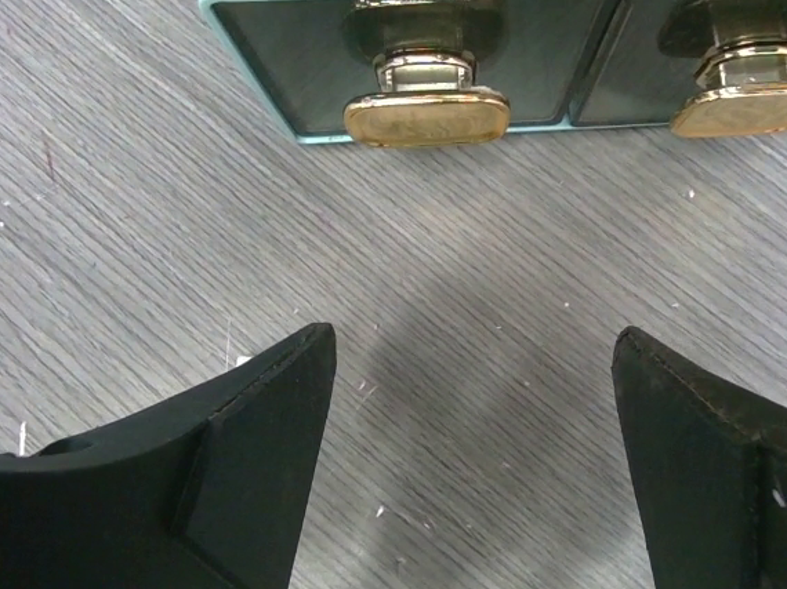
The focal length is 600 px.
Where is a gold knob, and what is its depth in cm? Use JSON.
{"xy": [430, 111], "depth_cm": 12.4}
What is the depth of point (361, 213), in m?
0.179
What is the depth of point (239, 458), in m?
0.093
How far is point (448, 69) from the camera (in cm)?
12.5
